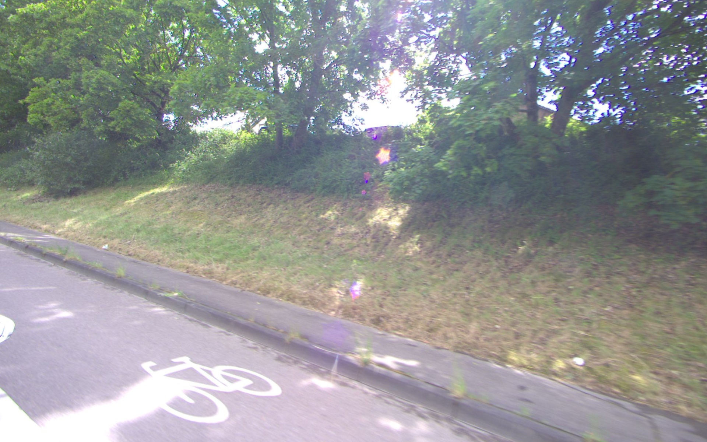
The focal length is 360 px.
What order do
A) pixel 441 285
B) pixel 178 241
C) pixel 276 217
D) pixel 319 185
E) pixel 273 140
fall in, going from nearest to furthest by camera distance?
pixel 441 285 → pixel 178 241 → pixel 276 217 → pixel 319 185 → pixel 273 140

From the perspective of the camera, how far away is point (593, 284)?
6.01m

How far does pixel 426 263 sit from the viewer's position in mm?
7431

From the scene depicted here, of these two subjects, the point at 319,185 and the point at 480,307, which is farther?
the point at 319,185

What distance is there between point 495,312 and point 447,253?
7.99 ft

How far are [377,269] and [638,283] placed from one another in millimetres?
4328

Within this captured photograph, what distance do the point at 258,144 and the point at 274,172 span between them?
3.66 meters

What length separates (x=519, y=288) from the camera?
19.8 ft

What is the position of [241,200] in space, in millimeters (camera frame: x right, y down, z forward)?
(-3891, -999, 12477)

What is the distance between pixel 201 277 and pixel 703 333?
815 cm

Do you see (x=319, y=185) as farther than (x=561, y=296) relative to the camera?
Yes

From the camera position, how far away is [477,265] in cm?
714

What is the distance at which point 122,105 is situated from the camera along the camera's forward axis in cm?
1529

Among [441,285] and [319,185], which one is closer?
[441,285]

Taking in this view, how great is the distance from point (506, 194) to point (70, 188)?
18.2m

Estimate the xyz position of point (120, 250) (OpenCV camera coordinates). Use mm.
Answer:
(-6102, 484, 9474)

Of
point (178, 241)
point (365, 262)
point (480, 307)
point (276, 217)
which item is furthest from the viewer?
point (276, 217)

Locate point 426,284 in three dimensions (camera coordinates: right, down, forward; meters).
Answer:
(1.31, 0.94, 6.60)

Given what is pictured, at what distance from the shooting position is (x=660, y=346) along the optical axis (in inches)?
174

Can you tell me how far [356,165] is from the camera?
1191 centimetres

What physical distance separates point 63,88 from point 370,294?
60.3ft

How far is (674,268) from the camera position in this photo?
610 centimetres

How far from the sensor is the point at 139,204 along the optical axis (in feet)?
44.0
